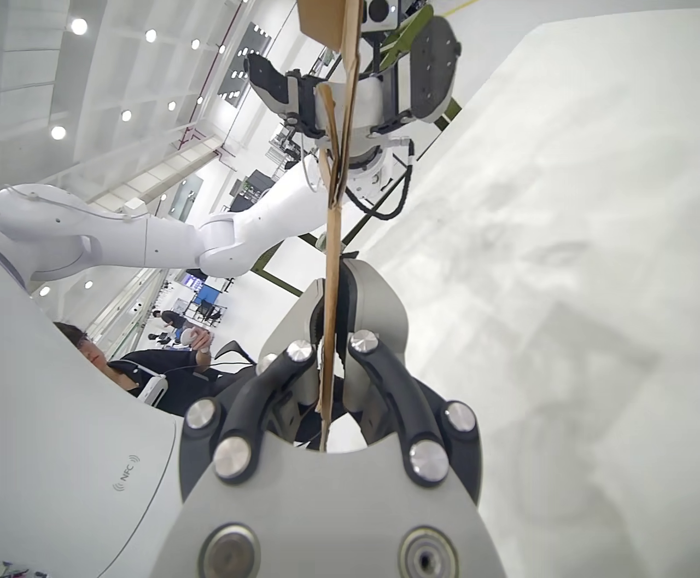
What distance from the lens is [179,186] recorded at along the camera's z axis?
5.877 metres

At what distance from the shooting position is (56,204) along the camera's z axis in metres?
0.355

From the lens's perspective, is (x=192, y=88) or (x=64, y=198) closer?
(x=64, y=198)

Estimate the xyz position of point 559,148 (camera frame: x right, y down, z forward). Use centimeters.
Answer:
(25.4, -15.4, 27.0)

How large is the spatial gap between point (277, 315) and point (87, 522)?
2.618 metres

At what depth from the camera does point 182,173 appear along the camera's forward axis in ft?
18.229

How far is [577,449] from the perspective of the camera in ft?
0.536

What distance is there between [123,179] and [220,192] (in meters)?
1.802

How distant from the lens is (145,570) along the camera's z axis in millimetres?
267

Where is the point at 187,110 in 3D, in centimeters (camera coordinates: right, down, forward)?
(-318.0, -382.8, 555.1)

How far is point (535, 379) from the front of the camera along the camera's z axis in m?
0.206

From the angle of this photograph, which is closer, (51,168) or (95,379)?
(95,379)

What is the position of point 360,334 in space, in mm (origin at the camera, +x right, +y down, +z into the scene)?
(8, 16, 87)

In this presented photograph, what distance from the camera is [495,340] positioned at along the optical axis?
250 mm

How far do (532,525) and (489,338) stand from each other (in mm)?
146

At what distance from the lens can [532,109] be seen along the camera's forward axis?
12.92 inches

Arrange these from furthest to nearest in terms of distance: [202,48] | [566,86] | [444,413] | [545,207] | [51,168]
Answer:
[202,48], [51,168], [566,86], [545,207], [444,413]

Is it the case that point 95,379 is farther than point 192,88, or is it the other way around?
point 192,88

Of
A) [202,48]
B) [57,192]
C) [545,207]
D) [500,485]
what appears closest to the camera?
[500,485]

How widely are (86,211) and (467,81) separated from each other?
2.683 m

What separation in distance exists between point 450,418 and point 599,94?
0.401 meters

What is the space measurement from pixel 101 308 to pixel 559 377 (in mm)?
6068

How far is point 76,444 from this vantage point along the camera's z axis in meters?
0.265
